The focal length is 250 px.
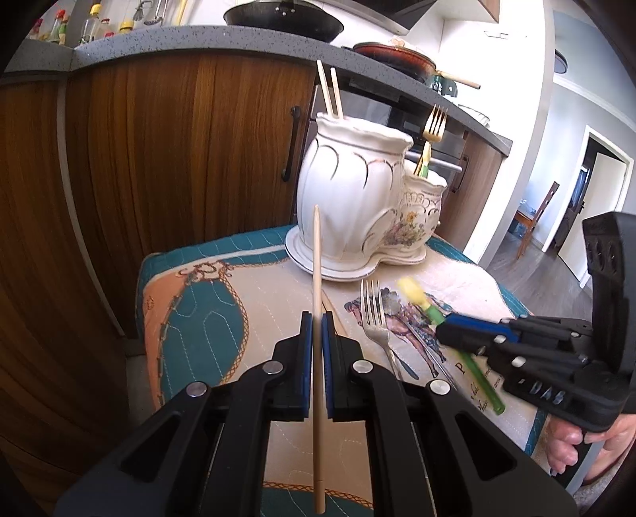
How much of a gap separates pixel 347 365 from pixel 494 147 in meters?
1.126

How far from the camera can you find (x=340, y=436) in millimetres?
125

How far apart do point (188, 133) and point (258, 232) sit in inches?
9.33

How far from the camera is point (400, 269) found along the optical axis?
0.290 meters

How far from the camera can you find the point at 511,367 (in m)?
0.085

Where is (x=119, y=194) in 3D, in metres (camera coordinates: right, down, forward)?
(-0.350, -0.120, 0.323)

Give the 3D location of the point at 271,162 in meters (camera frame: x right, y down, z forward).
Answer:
(-0.084, -0.191, 0.441)

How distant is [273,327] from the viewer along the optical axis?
0.188m

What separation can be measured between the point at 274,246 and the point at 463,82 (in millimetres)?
1014

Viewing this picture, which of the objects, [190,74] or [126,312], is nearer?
[190,74]

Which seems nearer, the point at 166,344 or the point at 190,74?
the point at 166,344

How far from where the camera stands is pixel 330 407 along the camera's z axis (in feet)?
0.216

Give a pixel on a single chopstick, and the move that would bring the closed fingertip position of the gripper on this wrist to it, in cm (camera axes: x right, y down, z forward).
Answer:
(317, 278), offset (0.2, -2.4, 1.4)

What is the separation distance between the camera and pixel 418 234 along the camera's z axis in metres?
0.246

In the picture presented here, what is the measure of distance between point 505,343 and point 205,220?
1.615 feet

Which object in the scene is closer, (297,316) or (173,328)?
(173,328)

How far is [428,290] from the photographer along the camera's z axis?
0.875 feet

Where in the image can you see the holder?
(357,199)

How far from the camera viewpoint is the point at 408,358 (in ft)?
0.608

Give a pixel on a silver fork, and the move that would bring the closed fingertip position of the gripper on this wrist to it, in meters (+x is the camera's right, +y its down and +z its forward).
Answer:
[373, 314], offset (0.056, 0.015, 0.091)
